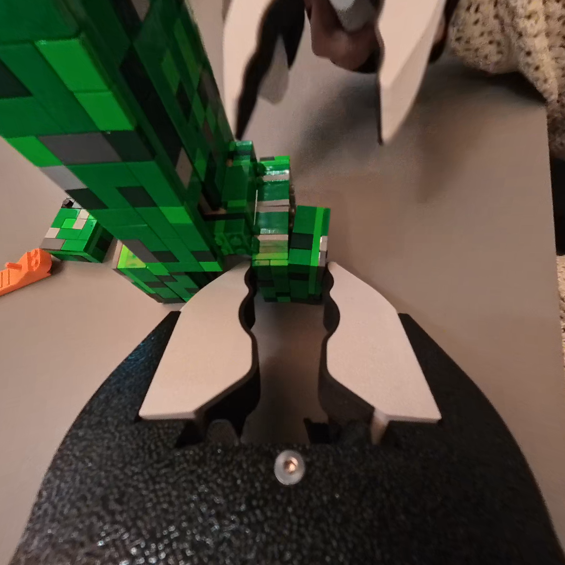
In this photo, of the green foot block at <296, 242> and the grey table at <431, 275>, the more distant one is the grey table.
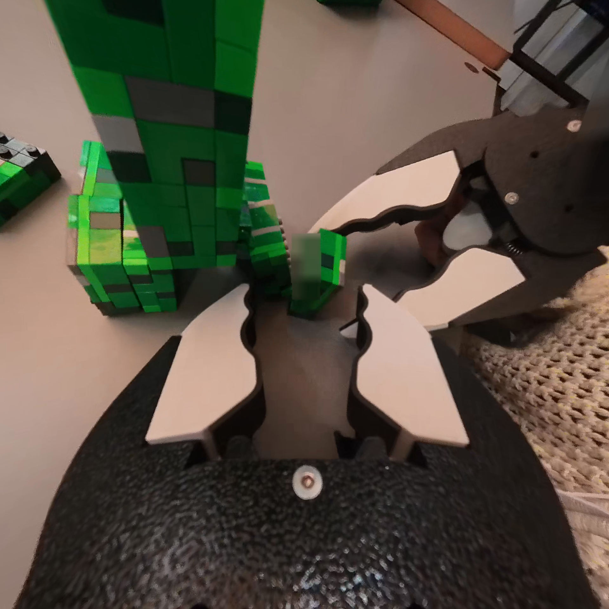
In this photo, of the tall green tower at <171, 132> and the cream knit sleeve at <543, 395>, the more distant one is the cream knit sleeve.
